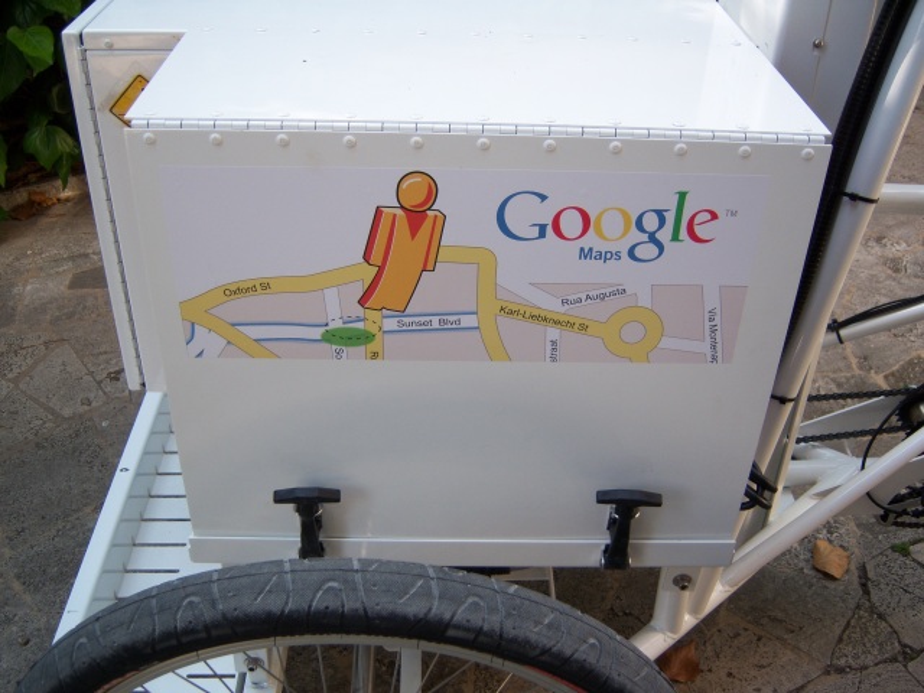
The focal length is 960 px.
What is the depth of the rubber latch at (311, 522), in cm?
92.1
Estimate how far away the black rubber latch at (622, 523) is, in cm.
93.2
